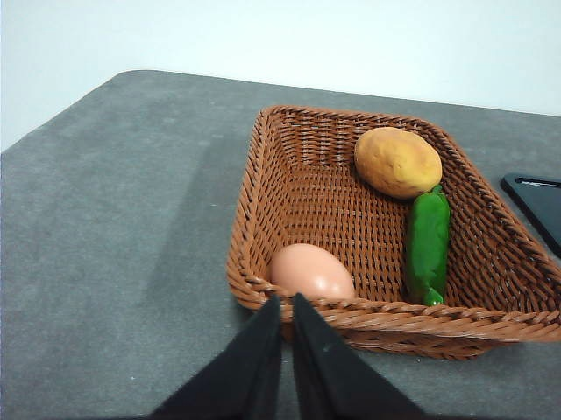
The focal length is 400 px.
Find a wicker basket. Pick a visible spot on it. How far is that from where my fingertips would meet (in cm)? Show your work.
Where the fingertips would meet: pixel (290, 306), depth ≈ 12.3 cm
Wicker basket: pixel (302, 194), depth ≈ 38.4 cm
Ahead = object depth - fingertip depth = 38.4 - 12.3 = 26.1 cm
Right of the fingertips ≈ 1.4 cm
Down from the fingertips ≈ -4.5 cm
Total distance = sqrt(ahead^2 + right^2 + down^2) = sqrt(26.1^2 + 1.4^2 + (-4.5)^2) = 26.5 cm
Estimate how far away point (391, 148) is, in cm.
35.9
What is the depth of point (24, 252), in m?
0.297
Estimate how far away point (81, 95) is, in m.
0.737
